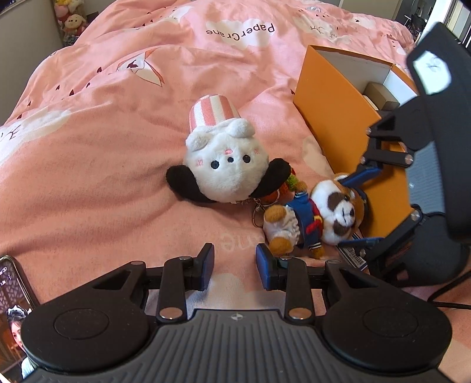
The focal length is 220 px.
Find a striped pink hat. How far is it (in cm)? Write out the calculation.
Pixel: (211, 109)
Edges: (189, 116), (232, 103)
Size in the image = √((232 - 189)² + (116 - 103)²) = 45 px
Actual size ≈ 4.5 cm
Depth = focal length · actual size / size in the image = 220 · 4.5 / 45 = 22.0 cm
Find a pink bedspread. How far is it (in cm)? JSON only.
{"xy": [92, 136], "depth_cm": 16.8}
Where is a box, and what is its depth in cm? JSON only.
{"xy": [334, 79], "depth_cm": 22.9}
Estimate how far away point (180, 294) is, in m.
0.07
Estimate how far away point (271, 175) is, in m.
0.21
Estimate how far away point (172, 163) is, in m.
0.22
